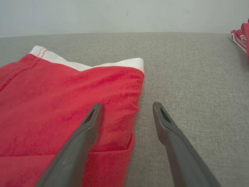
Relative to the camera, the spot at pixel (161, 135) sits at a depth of 8.5 cm.
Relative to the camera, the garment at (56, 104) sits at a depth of 13.0 cm.
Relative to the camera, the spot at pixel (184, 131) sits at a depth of 12.9 cm.
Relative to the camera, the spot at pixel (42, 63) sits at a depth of 16.3 cm.
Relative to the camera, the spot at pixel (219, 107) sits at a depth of 14.2 cm.
